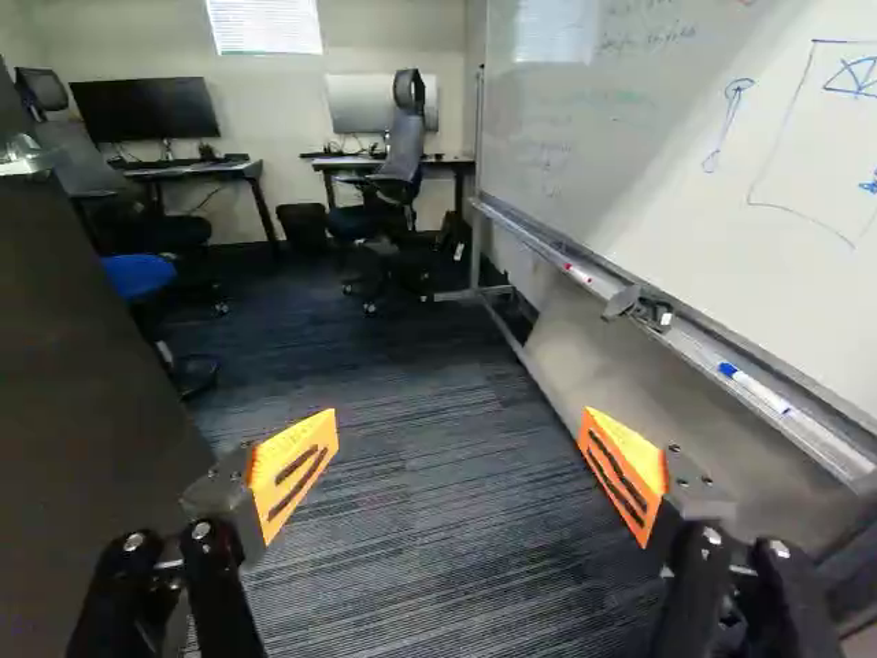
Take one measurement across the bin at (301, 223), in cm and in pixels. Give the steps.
True span ≈ 41.9 cm
Opposite edges: (300, 203), (303, 253)
Span in pixels = sqrt((303 - 300)^2 + (253 - 203)^2) = 50 px
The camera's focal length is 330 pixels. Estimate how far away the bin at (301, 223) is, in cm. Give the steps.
Depth = focal length * true span / span in pixels = 330 * 41.9 / 50 = 276.5 cm
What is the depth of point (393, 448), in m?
1.261
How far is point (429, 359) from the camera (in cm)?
170.7
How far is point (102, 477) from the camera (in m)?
0.650
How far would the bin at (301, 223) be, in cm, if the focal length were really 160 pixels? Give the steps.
Depth = focal length * true span / span in pixels = 160 * 41.9 / 50 = 134.1 cm
